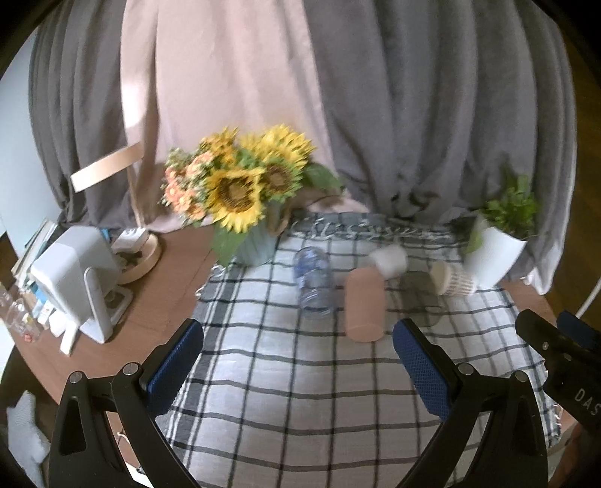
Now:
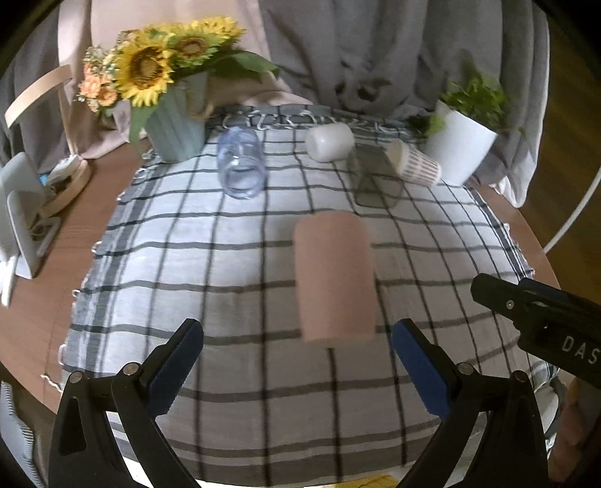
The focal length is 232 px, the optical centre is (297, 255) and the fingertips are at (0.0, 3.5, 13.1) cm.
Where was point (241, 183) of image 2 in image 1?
[316, 305]
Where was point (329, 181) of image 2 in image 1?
[384, 302]
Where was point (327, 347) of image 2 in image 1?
[375, 437]
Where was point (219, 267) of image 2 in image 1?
[300, 378]
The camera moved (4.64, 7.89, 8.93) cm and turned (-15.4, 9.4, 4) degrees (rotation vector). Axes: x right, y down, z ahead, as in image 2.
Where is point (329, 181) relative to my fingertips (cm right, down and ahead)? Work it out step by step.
Match in image 1: (384, 302)
Lens distortion: too large to triangulate
Depth by eye ≈ 34.4 cm
Right of the camera ≈ 4.9 cm
Down from the camera ≈ -11.4 cm
From the fingertips = (right, down, depth) - fingertips = (4.9, -11.4, 34.4) - (0.0, 3.5, 13.1) = (4.9, -14.9, 21.3) cm
Would the fingertips close on that exact spot? no
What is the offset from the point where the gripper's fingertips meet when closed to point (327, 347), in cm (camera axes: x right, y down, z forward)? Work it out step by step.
Match in image 1: (375, 437)
Lens distortion: too large to triangulate
Depth by eye ≈ 19.8 cm
Right of the camera ≈ 2.7 cm
Down from the camera ≈ 8.3 cm
From the fingertips = (right, down, depth) - fingertips = (2.7, 8.3, 19.8) - (0.0, 3.5, 13.1) = (2.7, 4.8, 6.7) cm
Would the fingertips close on that exact spot? no
